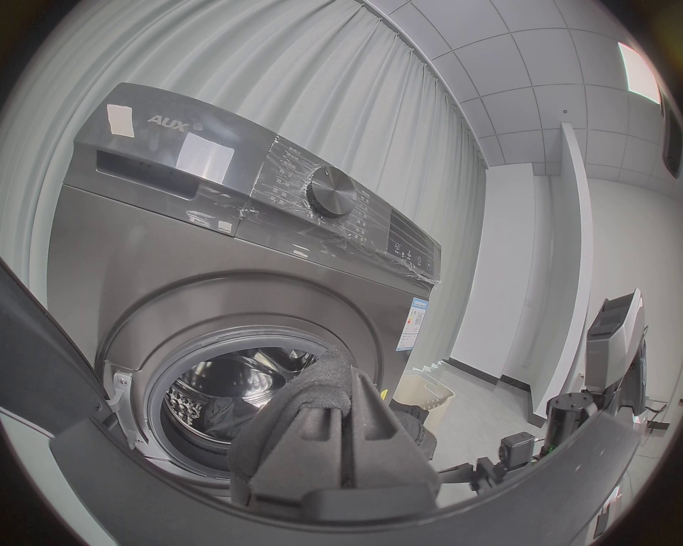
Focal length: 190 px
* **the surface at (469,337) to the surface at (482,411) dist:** 42.9 inches
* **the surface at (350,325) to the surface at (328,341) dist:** 1.6 inches
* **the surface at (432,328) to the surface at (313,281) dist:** 68.1 inches
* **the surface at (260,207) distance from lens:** 6.3 inches
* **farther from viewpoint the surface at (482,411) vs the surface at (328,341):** the surface at (482,411)
